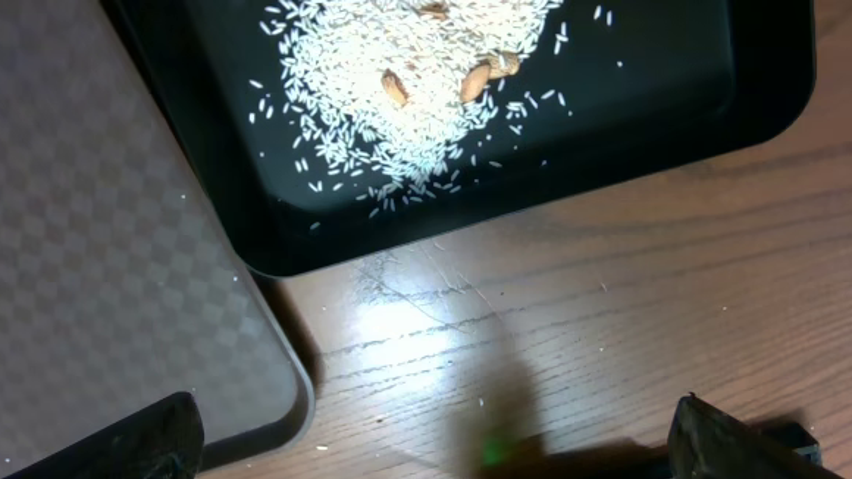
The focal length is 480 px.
How far to the left or right of where the gripper is pointing is the black tray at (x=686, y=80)? In m, please.
=> right: 0.128 m
Robot, how far forward along the gripper's pointing direction is the black tray from your fingertips? In m, please.
=> 0.183 m
Based on the hand-eye camera, up or down to aim at the black tray?
=> up
